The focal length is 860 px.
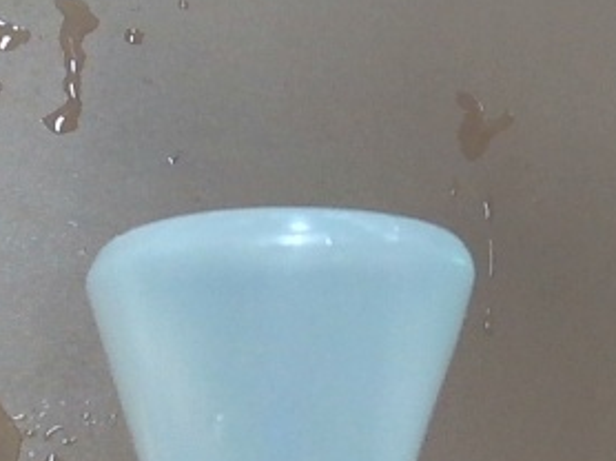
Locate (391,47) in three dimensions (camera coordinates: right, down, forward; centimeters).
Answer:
(4.2, -9.2, 43.6)

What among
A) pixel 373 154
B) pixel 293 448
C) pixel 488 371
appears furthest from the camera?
pixel 373 154

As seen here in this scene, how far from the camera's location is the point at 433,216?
40.4 cm

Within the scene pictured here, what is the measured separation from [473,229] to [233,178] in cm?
11.6

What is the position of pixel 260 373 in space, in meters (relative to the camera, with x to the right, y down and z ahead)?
(-0.007, 0.022, 0.130)

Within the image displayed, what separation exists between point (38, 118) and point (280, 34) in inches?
4.81

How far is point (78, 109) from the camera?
1.242 ft

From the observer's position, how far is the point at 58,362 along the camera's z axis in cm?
33.5

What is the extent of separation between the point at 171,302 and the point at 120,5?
0.30 m

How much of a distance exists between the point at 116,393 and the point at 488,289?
174 mm

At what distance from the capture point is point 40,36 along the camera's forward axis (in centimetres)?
38.8

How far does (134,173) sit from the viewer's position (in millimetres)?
373

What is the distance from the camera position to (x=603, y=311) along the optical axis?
1.343ft

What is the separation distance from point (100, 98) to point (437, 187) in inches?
6.29

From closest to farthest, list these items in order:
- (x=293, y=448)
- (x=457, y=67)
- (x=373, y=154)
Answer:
1. (x=293, y=448)
2. (x=373, y=154)
3. (x=457, y=67)

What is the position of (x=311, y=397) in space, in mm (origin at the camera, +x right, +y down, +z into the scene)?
(1, 25, 130)

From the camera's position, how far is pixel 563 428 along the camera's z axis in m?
0.38

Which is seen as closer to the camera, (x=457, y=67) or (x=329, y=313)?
(x=329, y=313)

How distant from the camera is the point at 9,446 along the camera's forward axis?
1.044ft

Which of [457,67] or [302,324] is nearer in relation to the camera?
[302,324]

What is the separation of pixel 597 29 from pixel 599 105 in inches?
2.02

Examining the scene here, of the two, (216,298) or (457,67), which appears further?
(457,67)

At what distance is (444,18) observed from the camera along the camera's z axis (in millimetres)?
455
